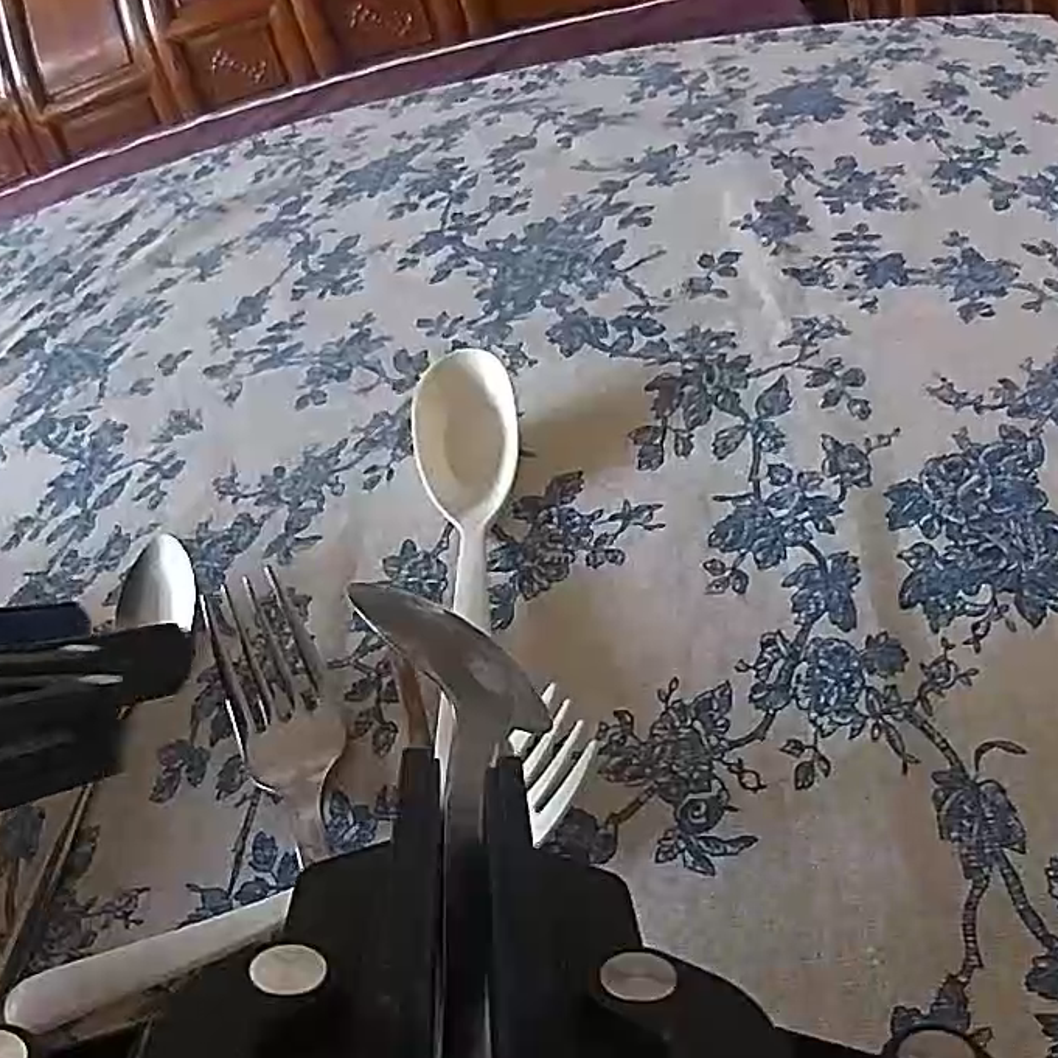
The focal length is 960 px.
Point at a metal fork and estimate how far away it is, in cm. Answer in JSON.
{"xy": [288, 724], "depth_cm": 22.9}
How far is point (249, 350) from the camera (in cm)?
38.2
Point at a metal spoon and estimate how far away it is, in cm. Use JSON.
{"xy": [157, 591], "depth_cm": 26.2}
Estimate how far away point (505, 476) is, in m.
0.267
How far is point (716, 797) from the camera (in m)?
0.185
